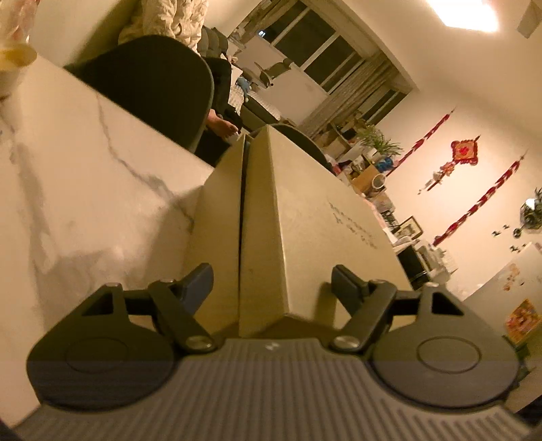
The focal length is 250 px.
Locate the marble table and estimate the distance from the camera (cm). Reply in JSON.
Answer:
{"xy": [85, 176], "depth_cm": 23.4}

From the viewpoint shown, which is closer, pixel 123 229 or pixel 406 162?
pixel 123 229

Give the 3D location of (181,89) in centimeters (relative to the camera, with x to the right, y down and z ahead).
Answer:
(-23.2, -31.1, 56.2)

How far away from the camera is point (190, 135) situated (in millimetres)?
575

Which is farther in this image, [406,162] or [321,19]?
[321,19]

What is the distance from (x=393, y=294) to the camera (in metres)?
0.087

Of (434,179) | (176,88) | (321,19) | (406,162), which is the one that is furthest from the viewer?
(321,19)

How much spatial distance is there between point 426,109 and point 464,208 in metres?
1.839

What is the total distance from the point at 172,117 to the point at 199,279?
1.860ft

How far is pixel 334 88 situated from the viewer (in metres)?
4.406

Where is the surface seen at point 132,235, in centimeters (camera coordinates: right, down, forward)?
(-15.0, 2.5, 24.2)

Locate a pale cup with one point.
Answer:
(14, 64)

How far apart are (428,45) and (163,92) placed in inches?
138.21

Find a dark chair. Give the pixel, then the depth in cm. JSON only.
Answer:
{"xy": [152, 88], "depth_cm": 54.3}

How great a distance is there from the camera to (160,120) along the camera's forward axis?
0.562 metres

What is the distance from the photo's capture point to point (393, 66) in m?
3.889

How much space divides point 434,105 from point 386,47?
3.743 feet

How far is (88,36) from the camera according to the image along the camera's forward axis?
543mm

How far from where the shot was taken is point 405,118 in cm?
339.7

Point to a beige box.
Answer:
(315,216)

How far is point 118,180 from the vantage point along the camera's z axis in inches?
10.64
